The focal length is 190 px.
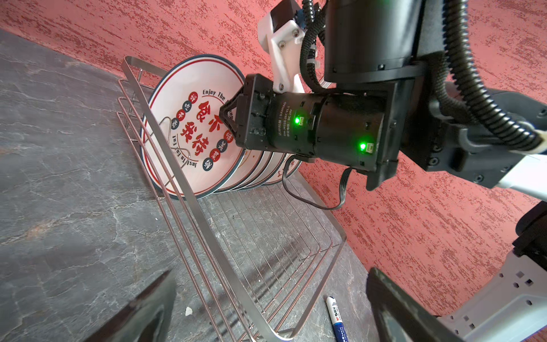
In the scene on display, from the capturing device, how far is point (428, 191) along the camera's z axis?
63.4 centimetres

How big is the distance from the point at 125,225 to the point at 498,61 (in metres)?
0.975

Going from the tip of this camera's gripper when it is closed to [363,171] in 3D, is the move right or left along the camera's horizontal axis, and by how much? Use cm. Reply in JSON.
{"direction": "right", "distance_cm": 7.0}

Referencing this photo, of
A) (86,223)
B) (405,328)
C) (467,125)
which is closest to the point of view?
(405,328)

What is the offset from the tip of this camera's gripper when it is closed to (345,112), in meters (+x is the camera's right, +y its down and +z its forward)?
(0.054, -0.089, 0.043)

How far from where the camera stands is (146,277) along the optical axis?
0.221 m

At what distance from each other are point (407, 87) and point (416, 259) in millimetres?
727

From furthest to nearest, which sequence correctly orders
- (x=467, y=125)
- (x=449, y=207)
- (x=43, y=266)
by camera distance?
(x=449, y=207) > (x=43, y=266) > (x=467, y=125)

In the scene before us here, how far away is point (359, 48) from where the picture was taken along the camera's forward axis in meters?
0.110

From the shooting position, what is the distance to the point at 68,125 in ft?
0.907

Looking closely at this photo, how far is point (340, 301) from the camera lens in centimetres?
43.7

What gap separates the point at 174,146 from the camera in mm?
303

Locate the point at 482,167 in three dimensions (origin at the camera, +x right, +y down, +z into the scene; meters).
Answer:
(0.126, -0.001, 0.114)

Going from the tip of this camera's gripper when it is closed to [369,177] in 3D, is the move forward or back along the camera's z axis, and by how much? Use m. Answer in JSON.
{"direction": "forward", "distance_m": 0.050}

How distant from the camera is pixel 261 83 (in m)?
0.177

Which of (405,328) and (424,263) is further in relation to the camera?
(424,263)

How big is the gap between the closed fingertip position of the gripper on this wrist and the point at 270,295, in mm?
270

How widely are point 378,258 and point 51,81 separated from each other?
943 mm

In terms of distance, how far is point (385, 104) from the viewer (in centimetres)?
12.3

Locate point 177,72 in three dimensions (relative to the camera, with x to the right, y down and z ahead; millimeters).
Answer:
(-147, -143, 302)

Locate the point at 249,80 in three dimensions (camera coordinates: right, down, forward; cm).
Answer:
(-2.0, -7.5, 17.3)

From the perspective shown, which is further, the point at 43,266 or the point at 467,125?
the point at 43,266

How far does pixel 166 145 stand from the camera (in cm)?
21.9

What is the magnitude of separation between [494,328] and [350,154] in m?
0.336

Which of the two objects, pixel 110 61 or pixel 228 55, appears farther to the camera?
pixel 228 55

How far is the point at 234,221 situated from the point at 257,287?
0.387 ft

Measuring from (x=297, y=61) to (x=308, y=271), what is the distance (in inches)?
15.73
